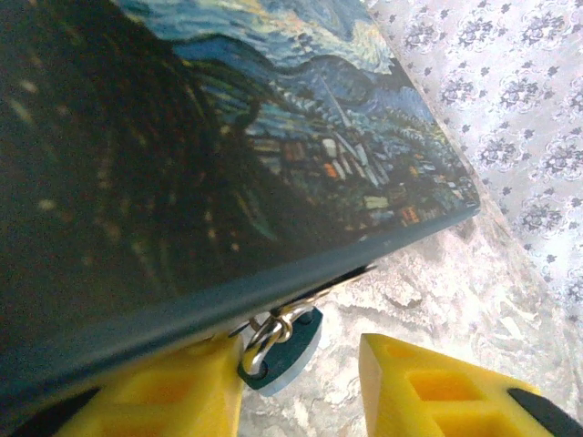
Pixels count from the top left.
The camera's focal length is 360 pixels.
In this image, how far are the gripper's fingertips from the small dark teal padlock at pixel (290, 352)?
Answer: 6 millimetres
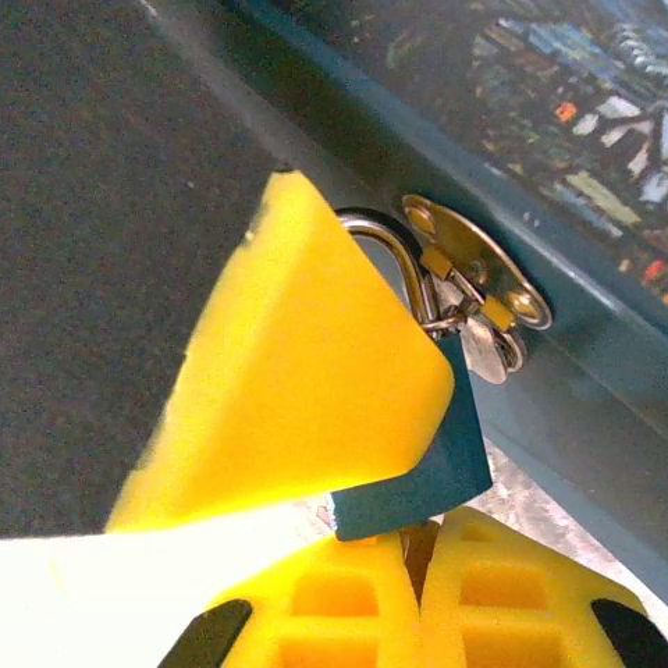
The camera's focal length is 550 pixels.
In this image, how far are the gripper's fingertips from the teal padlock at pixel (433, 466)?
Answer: 25 millimetres
